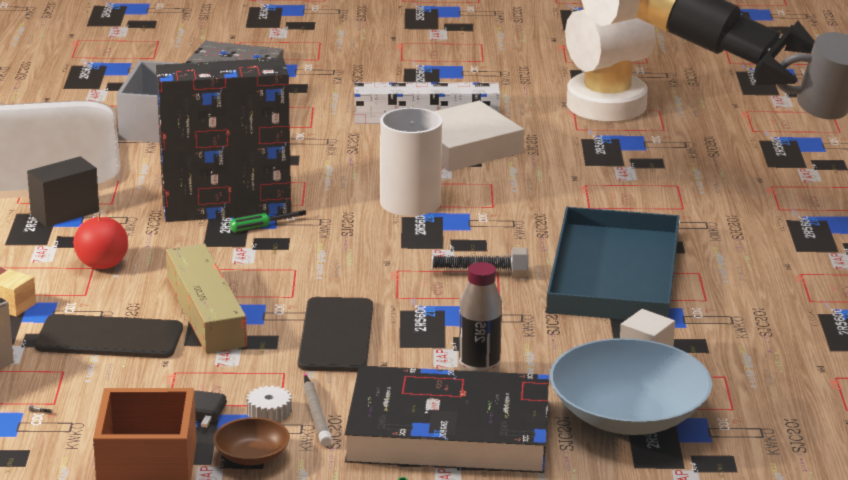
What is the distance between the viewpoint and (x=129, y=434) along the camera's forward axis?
6.970ft

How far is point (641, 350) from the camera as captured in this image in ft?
7.69

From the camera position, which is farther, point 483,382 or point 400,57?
point 400,57

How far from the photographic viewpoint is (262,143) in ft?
8.71

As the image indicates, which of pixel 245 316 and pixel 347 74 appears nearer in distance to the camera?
pixel 245 316

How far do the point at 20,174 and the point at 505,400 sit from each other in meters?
0.86

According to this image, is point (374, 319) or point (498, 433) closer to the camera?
point (498, 433)

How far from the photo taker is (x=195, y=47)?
10.489ft

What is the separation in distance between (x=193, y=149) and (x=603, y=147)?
1.912ft

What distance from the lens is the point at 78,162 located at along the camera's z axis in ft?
8.83

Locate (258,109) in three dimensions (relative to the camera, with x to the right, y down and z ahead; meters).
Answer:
(-0.203, -0.160, 2.634)

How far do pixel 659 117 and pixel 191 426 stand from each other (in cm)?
105.2

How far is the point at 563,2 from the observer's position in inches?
133.07

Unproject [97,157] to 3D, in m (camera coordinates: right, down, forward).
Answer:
(-0.432, -0.109, 2.843)

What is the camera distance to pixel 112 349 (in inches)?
93.91

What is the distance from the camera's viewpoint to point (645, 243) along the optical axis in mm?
2639

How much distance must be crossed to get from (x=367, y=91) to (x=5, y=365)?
30.35 inches
